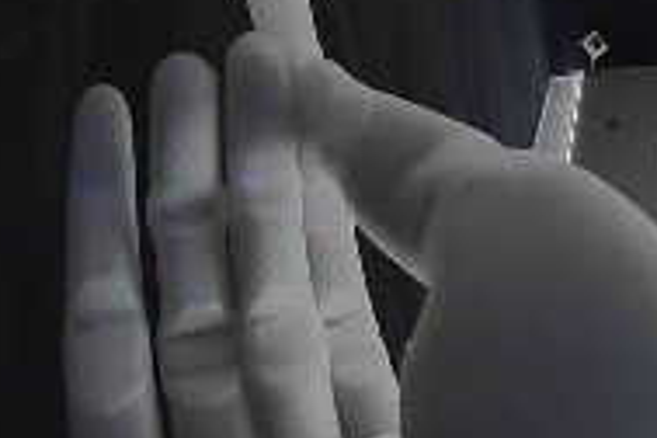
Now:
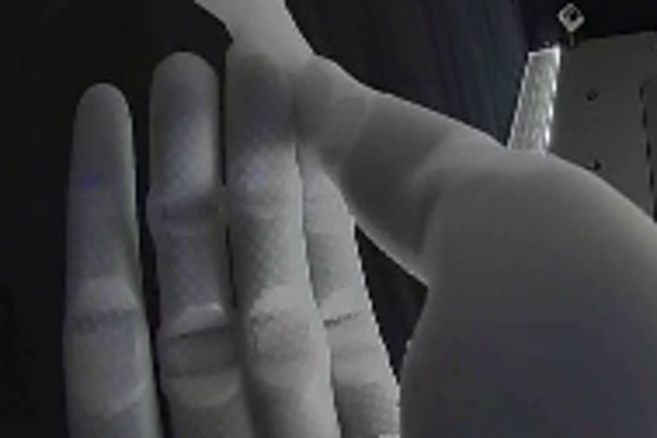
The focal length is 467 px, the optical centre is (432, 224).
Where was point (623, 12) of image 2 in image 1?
[650, 43]
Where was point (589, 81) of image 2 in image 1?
[610, 110]
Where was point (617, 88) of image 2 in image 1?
[638, 119]
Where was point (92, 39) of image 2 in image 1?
[130, 27]
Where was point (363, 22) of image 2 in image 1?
[394, 35]
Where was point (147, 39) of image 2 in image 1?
[185, 32]
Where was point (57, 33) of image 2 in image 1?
[96, 16]
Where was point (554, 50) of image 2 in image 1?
[576, 77]
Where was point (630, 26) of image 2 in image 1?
[654, 57]
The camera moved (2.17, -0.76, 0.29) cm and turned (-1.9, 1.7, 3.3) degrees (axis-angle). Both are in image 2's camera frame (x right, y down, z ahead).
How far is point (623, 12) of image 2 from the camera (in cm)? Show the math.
In image 1: (650, 43)
Lens distortion: too large to triangulate
Estimated depth ~ 286.9 cm
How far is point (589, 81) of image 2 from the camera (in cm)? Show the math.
In image 1: (610, 110)
Lens distortion: too large to triangulate
Estimated depth ~ 278.4 cm
